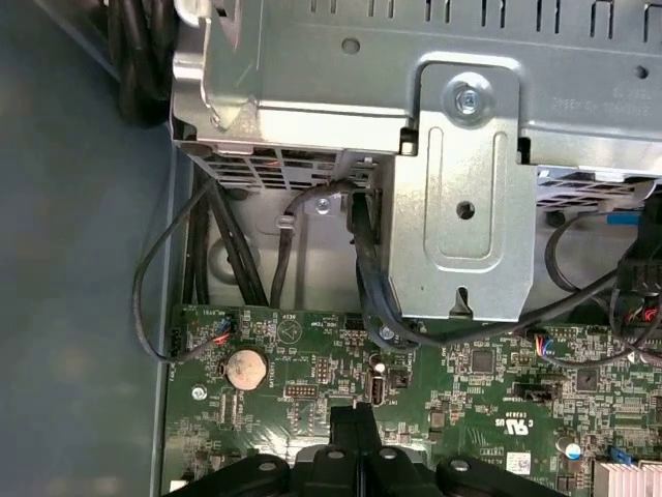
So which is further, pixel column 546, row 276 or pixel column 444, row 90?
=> pixel column 546, row 276
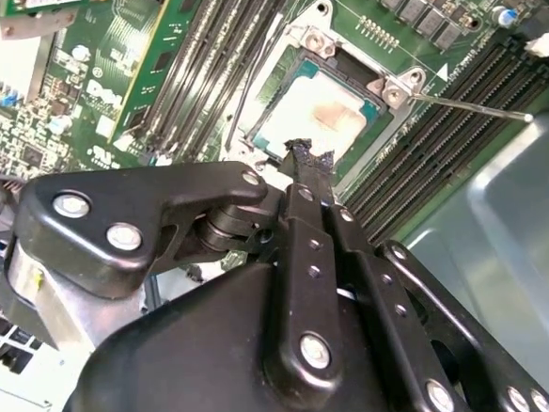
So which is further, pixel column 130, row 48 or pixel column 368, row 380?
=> pixel column 130, row 48
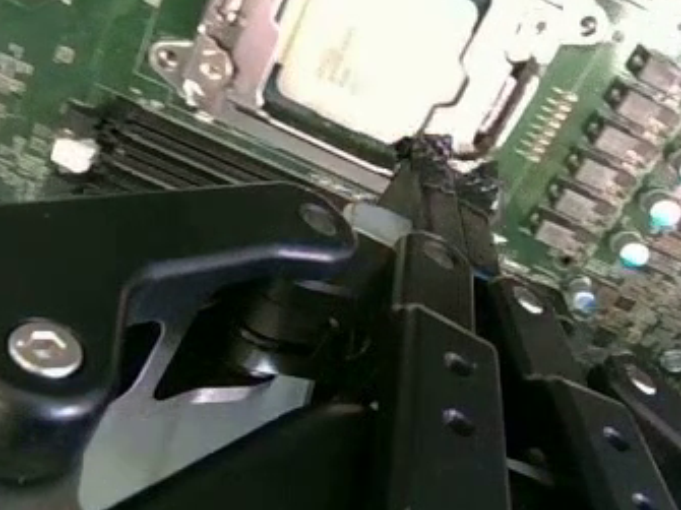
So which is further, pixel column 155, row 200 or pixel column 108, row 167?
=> pixel column 108, row 167
